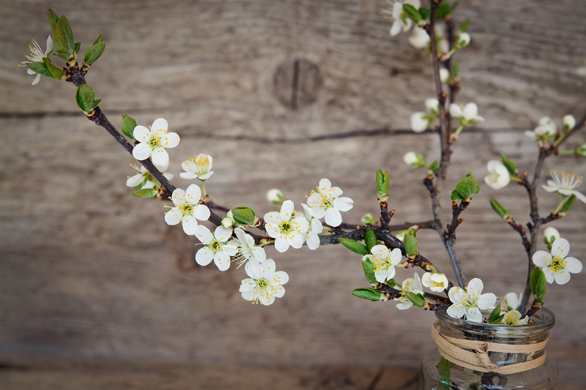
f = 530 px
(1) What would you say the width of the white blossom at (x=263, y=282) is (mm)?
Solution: The white blossom at (x=263, y=282): about 22 millimetres.
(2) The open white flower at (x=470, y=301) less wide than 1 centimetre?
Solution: No.
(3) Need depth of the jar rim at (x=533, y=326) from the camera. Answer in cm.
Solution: Its depth is about 24.1 centimetres.
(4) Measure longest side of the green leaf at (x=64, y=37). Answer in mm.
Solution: About 18 millimetres, I think.
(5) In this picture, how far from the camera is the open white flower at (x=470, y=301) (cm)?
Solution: Roughly 23.8 centimetres.
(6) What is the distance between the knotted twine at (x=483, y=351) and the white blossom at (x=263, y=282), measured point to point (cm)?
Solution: Close to 10.5 centimetres.
